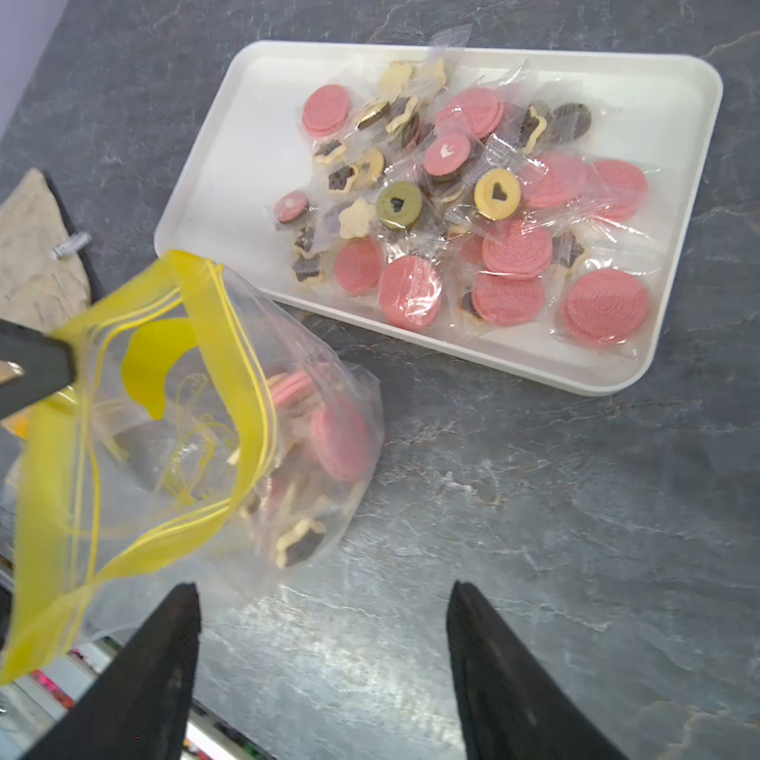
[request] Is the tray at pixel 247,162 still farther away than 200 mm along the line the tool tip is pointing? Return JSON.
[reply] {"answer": true}
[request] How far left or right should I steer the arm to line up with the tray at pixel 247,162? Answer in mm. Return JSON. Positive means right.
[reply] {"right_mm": -72}
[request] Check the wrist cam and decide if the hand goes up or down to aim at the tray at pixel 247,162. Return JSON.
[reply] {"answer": "up"}
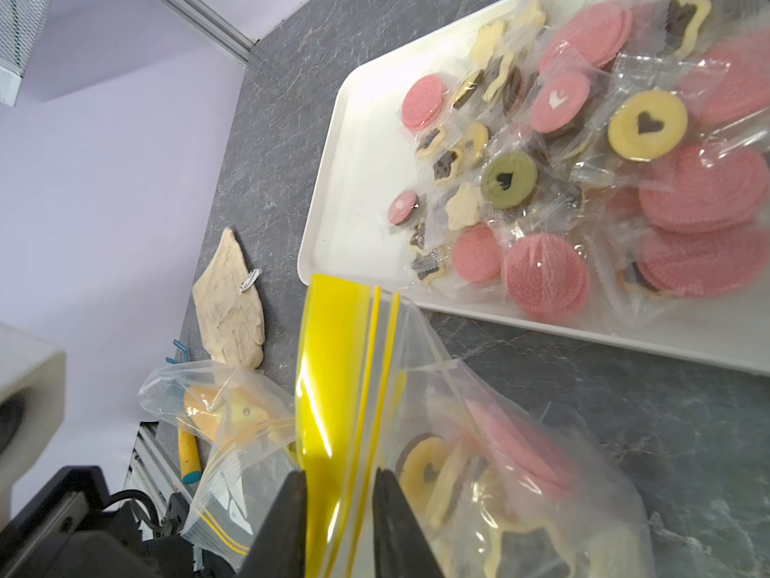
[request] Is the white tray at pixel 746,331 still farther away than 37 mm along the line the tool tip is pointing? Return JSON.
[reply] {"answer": true}
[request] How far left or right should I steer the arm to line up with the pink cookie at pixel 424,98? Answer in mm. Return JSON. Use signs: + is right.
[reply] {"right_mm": 76}
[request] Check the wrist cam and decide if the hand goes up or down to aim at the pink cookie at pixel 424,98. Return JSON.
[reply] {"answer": "up"}
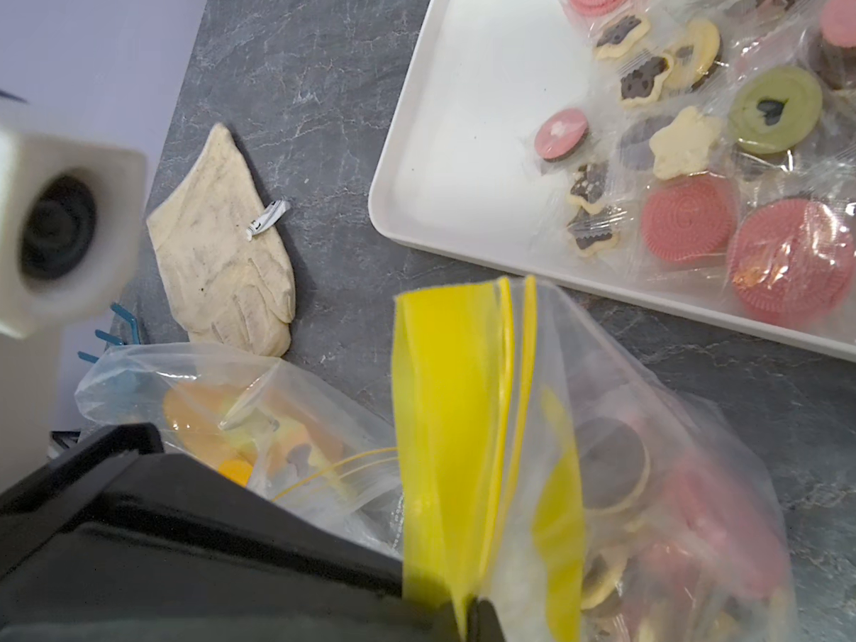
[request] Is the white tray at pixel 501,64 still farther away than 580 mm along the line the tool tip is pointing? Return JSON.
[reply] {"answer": false}
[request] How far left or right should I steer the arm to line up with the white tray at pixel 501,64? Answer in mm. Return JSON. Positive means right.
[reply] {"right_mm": 24}
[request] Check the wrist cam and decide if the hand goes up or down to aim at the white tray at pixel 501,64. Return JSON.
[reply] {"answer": "up"}
